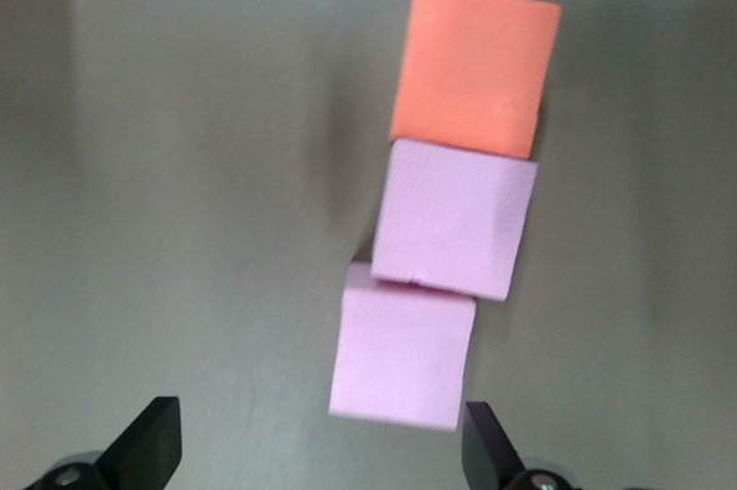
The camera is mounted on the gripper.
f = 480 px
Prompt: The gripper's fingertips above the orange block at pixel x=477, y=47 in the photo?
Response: no

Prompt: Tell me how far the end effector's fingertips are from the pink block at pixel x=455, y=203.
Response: around 10.2 cm

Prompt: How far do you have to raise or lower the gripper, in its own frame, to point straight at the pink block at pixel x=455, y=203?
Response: 7.6 cm up

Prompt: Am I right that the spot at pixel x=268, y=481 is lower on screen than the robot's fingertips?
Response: yes

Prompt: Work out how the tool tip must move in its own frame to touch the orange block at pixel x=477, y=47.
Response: 6.0 cm right, 13.9 cm up, 4.0 cm forward

